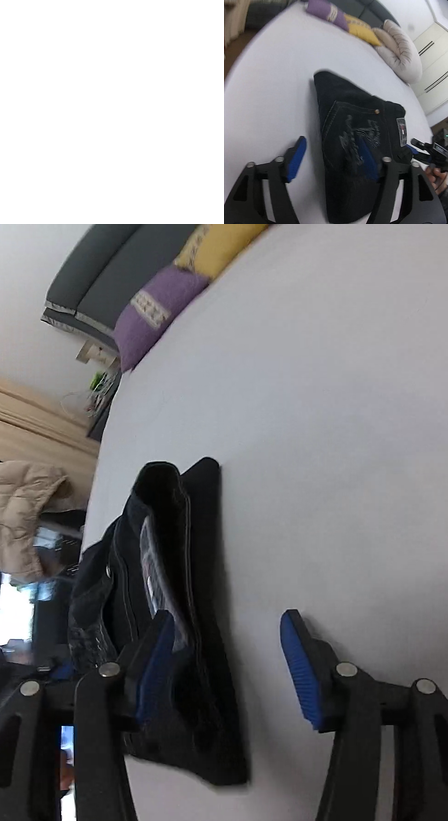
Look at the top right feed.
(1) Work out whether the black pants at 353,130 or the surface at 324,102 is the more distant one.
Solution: The surface at 324,102
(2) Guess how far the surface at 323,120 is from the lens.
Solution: Roughly 5.7 inches
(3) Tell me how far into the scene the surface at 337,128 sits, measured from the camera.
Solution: Roughly 5.3 inches
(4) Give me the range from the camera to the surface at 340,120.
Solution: Roughly 5.4 inches
